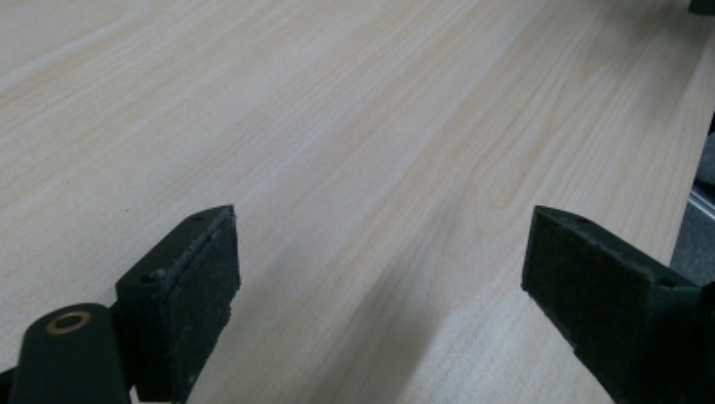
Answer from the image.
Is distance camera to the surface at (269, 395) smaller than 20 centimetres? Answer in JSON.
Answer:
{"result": true}
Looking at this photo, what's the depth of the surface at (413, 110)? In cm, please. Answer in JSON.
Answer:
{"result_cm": 16.6}
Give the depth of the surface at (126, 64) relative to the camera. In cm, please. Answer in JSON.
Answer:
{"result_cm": 14.4}
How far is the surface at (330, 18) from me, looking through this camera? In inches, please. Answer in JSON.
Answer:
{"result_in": 7.1}
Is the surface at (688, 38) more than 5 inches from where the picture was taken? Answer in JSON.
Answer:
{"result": true}
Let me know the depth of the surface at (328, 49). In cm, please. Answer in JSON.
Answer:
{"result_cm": 17.0}
